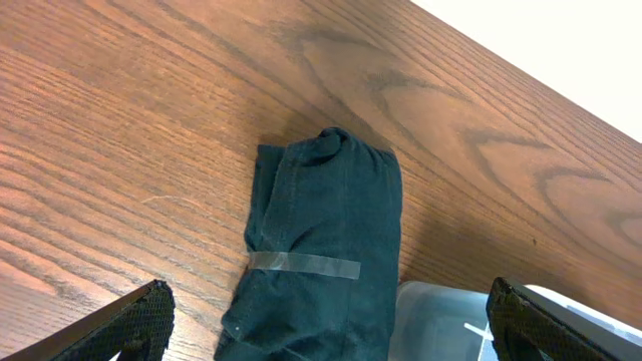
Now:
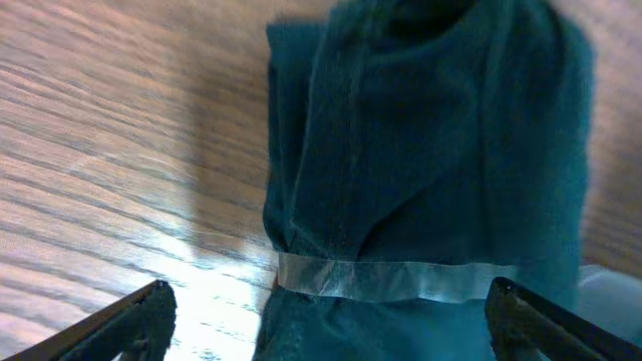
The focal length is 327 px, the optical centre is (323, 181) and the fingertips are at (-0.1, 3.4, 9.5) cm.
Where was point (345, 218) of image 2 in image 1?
[285, 235]
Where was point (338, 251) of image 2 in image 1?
[281, 247]
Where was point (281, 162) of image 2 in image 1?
[257, 208]
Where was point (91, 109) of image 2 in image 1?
[163, 173]
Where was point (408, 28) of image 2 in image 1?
[316, 159]
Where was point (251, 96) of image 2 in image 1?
[245, 176]
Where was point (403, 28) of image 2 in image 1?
[314, 158]
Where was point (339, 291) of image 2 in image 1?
[279, 267]
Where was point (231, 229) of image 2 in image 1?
[223, 242]
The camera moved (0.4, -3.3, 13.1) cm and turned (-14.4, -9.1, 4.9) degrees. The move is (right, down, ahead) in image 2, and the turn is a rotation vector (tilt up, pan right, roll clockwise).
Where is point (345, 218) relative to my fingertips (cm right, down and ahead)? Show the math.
In image 1: (285, 235)
Lens distortion: small
With the camera's turn undone = (285, 235) rotated by (14.4, 9.1, -4.9) degrees = (339, 153)
Disparity in y = 153 − 218 = -65 px
Pixels from centre = 153 − 181 = -28 px
Depth = (focal length × move down − pixels from centre × move ahead) ÷ disparity = (327 × (-3.3) − (-28) × 13.1) ÷ (-65) = (-1079.1 − (-366.8)) ÷ (-65) = -712.3 ÷ (-65) = 11.0 cm
Right of the camera = (x − centre x) × depth ÷ focal length = (345 − 323) × 11.0 ÷ 327 = 0.7 cm
Down from the camera = (y − centre y) × depth ÷ focal length = (218 − 181) × 11.0 ÷ 327 = 1.2 cm
From the fingertips = (right, down, depth) − fingertips = (0.7, 1.2, 11.0) − (-0.1, 3.4, 9.5) = (0.8, -2.2, 1.5) cm
Between the fingers? no
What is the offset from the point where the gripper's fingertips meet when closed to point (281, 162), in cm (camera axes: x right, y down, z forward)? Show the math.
In image 1: (257, 208)
Lens distortion: small
With the camera's turn undone = (257, 208) rotated by (14.4, 9.1, -4.9) degrees = (309, 129)
Disparity in y = 129 − 162 = -33 px
Pixels from centre = 129 − 181 = -52 px
Depth = (focal length × move down − pixels from centre × move ahead) ÷ disparity = (327 × (-3.3) − (-52) × 13.1) ÷ (-33) = (-1079.1 − (-681.2)) ÷ (-33) = -397.9 ÷ (-33) = 12.1 cm
Right of the camera = (x − centre x) × depth ÷ focal length = (281 − 323) × 12.1 ÷ 327 = -1.6 cm
Down from the camera = (y − centre y) × depth ÷ focal length = (162 − 181) × 12.1 ÷ 327 = -0.7 cm
From the fingertips = (right, down, depth) − fingertips = (-1.6, -0.7, 12.1) − (-0.1, 3.4, 9.5) = (-1.5, -4.1, 2.6) cm
Between the fingers? no
